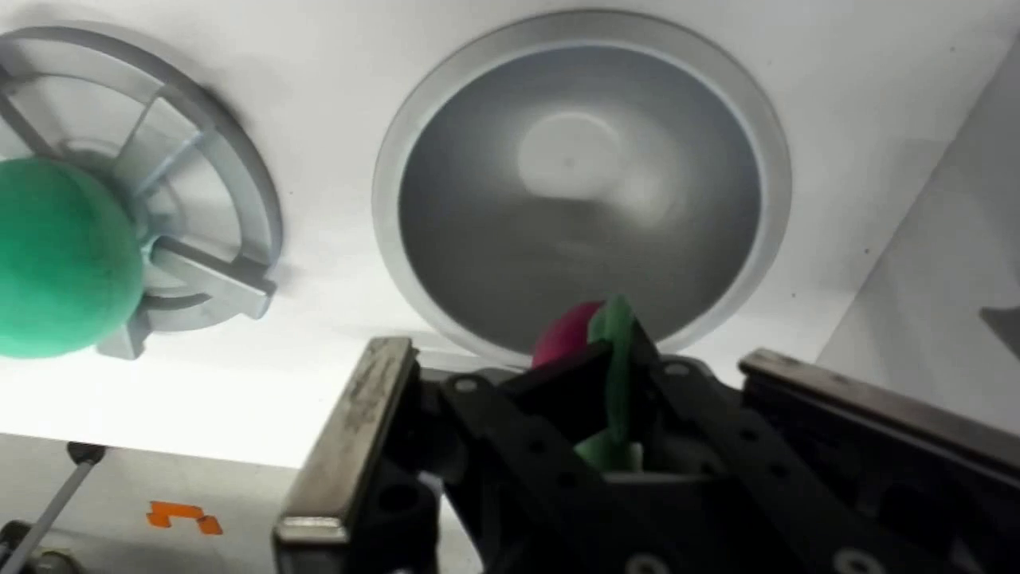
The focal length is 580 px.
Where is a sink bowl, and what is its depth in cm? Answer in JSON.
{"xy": [582, 247], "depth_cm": 25.2}
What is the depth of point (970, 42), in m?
0.181
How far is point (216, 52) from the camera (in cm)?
20.4
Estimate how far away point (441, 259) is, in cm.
24.8
